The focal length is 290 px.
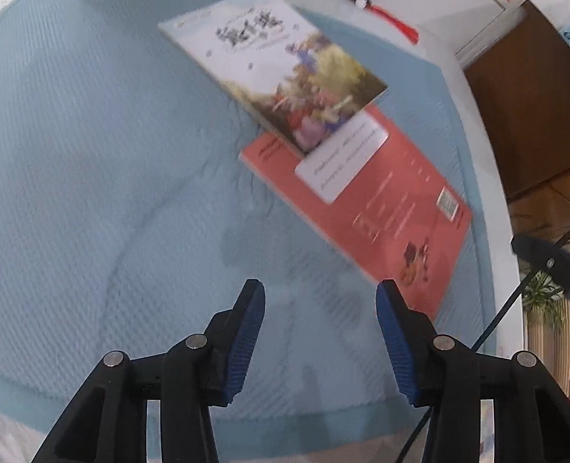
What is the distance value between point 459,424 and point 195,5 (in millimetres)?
407

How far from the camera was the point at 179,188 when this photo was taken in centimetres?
20.4

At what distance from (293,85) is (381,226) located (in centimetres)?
16.1

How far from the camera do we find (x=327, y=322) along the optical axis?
21.3 centimetres

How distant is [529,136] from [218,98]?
49.7cm

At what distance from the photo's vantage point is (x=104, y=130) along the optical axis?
0.632ft

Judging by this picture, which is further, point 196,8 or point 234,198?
point 196,8

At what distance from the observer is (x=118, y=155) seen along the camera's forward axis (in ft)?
0.633

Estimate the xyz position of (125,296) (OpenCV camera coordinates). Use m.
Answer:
(-0.108, 0.045, 0.172)

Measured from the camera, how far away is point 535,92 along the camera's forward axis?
325mm

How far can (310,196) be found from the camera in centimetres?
23.7

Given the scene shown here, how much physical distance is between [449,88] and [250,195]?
0.418 meters

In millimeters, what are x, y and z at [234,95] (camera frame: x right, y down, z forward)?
(-48, -121, 239)

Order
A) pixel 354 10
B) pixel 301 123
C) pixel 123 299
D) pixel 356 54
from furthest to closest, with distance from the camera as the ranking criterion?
1. pixel 354 10
2. pixel 356 54
3. pixel 301 123
4. pixel 123 299

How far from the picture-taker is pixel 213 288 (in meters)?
0.195

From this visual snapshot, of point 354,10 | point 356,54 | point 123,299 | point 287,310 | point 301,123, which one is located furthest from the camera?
point 354,10

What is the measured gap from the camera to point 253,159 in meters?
0.230

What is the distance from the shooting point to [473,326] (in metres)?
0.258

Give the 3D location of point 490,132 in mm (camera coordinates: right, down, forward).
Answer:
(401, -192, 443)

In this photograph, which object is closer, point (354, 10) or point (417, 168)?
point (417, 168)

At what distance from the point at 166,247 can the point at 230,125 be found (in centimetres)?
11.4

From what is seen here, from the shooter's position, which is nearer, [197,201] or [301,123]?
[197,201]

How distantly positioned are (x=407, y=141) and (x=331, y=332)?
8.85 inches
